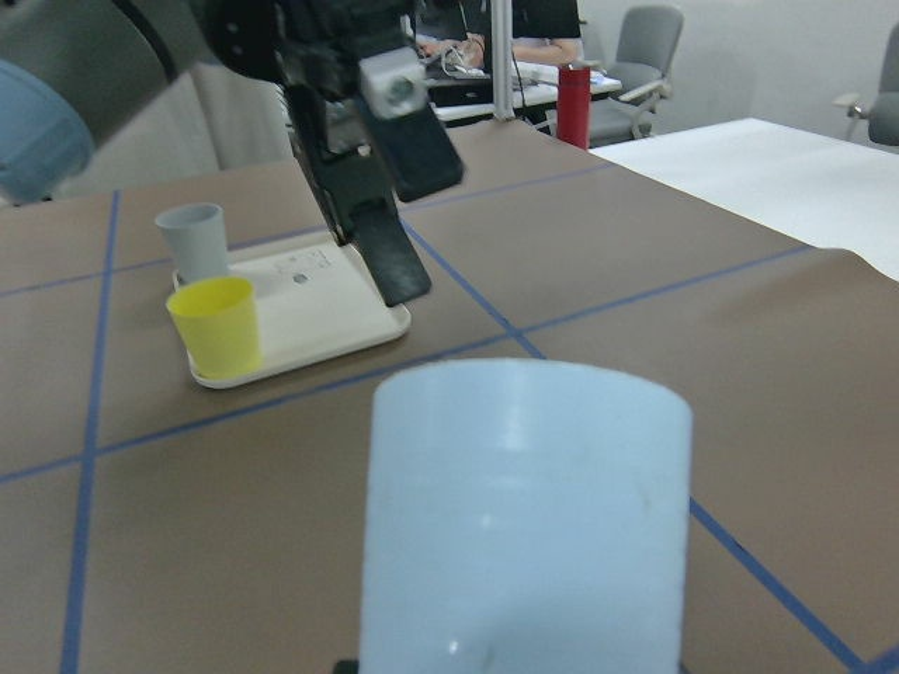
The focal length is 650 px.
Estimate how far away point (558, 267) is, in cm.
77.6
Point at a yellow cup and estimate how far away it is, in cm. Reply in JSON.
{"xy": [214, 309], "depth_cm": 62.6}
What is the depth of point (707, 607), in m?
0.380
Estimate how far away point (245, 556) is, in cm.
43.9
